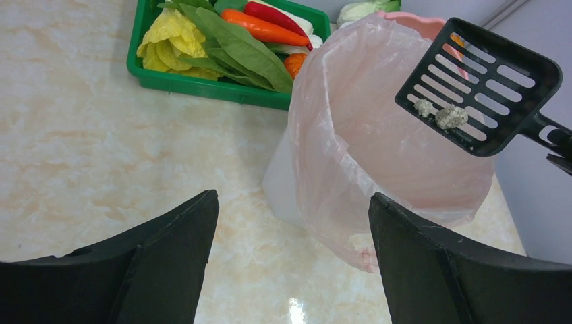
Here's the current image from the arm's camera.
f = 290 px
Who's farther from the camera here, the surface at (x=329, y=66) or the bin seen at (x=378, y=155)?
the bin seen at (x=378, y=155)
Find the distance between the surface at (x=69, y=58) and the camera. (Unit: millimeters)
465 mm
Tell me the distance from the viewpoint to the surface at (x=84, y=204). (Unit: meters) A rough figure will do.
0.41 m
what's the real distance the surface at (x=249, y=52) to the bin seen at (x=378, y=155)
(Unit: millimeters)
252 mm
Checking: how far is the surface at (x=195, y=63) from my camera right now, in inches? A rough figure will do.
18 in
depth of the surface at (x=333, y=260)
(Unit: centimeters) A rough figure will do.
52 cm
